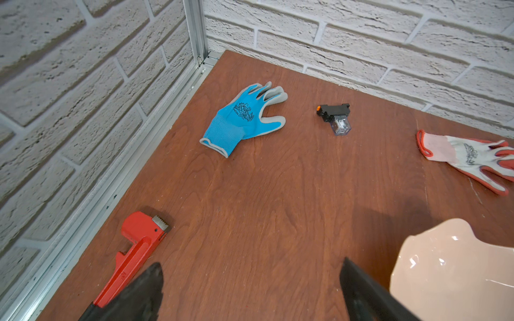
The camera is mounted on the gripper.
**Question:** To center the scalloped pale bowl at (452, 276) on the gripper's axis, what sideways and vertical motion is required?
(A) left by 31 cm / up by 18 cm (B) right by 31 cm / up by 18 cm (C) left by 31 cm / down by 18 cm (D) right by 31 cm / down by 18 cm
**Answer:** (D) right by 31 cm / down by 18 cm

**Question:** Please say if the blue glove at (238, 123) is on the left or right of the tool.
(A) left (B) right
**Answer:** (A) left

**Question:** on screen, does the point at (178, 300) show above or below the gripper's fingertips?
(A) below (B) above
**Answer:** (A) below

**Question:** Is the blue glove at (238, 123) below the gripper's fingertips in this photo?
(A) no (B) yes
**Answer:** (A) no

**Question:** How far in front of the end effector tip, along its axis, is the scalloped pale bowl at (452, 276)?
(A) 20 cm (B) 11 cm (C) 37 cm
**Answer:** (B) 11 cm

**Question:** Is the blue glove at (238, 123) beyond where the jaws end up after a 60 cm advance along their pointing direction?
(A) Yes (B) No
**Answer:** (B) No

